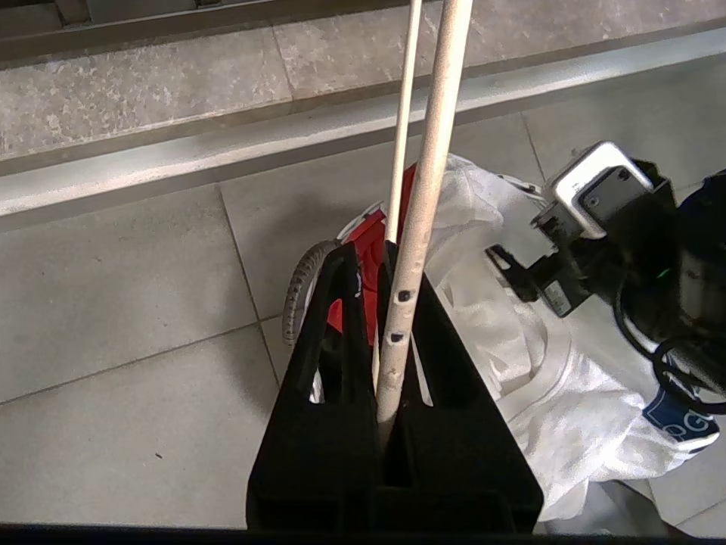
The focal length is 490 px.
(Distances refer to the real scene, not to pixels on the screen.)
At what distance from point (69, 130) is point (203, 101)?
142 millimetres

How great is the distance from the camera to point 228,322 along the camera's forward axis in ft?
2.558

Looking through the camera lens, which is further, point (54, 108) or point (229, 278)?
point (229, 278)

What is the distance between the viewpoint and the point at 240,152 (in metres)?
0.730

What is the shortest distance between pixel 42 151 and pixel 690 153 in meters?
1.194

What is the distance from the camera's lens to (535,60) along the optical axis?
27.33 inches

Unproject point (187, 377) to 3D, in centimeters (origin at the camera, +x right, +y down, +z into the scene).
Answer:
(-27.9, 16.5, 75.1)

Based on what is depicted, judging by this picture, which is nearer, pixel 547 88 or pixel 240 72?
pixel 240 72

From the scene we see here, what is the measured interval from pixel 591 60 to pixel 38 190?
0.895 metres

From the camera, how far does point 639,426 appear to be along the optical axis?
0.441 meters

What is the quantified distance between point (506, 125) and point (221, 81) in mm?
612

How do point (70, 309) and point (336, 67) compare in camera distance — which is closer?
point (336, 67)

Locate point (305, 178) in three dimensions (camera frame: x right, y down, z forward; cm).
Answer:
(-10.2, -16.3, 84.5)

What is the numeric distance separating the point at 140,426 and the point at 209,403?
0.109 m

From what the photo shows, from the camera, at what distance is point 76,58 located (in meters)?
0.492

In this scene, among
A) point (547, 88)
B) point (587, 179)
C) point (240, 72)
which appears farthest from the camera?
point (547, 88)

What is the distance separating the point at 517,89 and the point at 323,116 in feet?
1.279

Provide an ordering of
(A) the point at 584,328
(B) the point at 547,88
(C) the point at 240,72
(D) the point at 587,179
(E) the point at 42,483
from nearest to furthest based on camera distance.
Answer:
1. (D) the point at 587,179
2. (A) the point at 584,328
3. (C) the point at 240,72
4. (E) the point at 42,483
5. (B) the point at 547,88

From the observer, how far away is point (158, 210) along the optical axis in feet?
2.513

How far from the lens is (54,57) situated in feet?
1.578

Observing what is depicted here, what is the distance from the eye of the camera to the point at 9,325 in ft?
2.250

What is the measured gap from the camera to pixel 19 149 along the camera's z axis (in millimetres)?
470

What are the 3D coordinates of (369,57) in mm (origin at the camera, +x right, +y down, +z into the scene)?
(6, -259, 596)
